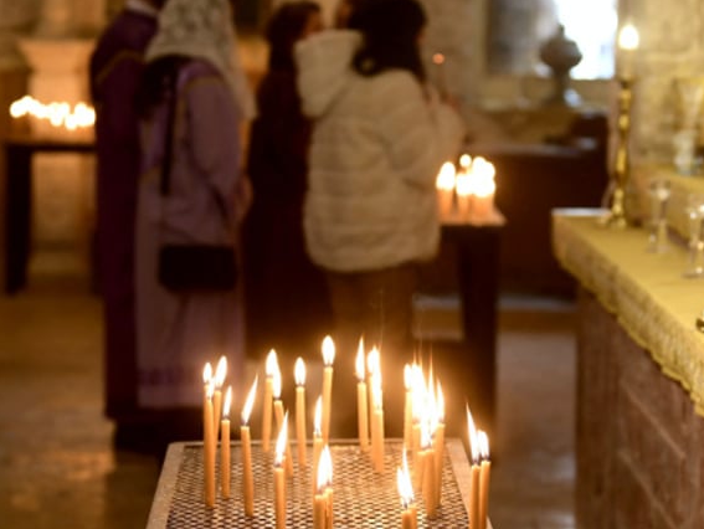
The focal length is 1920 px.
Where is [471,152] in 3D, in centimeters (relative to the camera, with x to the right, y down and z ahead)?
(68, -64, 1089)

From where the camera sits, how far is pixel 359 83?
603 centimetres

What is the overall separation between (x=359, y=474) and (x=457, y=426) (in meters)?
3.54

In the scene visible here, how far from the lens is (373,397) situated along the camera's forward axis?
3512 mm

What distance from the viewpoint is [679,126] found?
6101mm

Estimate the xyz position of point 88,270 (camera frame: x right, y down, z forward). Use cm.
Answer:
(-165, 3, 1206)

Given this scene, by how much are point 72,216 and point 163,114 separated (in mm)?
6158

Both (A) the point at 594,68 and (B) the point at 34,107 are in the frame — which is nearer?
(B) the point at 34,107

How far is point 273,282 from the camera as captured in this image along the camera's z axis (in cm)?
785

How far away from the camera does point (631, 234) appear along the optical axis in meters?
5.86

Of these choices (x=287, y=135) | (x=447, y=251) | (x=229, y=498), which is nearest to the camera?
(x=229, y=498)

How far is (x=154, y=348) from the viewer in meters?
6.58

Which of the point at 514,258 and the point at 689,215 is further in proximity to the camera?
the point at 514,258

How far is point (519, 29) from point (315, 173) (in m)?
7.33

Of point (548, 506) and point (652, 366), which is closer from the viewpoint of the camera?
point (652, 366)

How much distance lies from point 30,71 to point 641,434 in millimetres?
8329

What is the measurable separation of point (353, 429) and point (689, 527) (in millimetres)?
2453

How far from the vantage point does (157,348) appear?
21.6 feet

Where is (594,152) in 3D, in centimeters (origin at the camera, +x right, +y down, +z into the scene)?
(141, -66, 1117)

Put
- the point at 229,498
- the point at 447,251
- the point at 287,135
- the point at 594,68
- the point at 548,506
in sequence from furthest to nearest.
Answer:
1. the point at 594,68
2. the point at 447,251
3. the point at 287,135
4. the point at 548,506
5. the point at 229,498

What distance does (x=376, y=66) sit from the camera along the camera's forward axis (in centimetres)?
603

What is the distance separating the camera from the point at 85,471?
681cm

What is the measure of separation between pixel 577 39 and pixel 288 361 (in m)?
6.15
